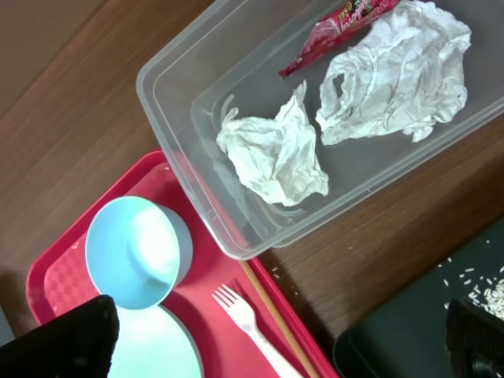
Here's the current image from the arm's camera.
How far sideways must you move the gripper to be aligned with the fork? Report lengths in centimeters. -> Left 5.1 cm.
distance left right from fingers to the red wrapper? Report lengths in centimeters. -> Right 5.1 cm.
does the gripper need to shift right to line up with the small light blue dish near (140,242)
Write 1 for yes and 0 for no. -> 0
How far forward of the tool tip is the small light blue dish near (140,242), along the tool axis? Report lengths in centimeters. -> 26.3 cm.
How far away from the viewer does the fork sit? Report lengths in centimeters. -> 36.0 cm.
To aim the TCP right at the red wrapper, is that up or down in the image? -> Up.
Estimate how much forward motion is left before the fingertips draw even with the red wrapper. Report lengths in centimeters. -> 28.0 cm.
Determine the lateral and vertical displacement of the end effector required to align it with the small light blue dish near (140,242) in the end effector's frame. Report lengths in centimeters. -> Left 16.6 cm, then down 15.2 cm.
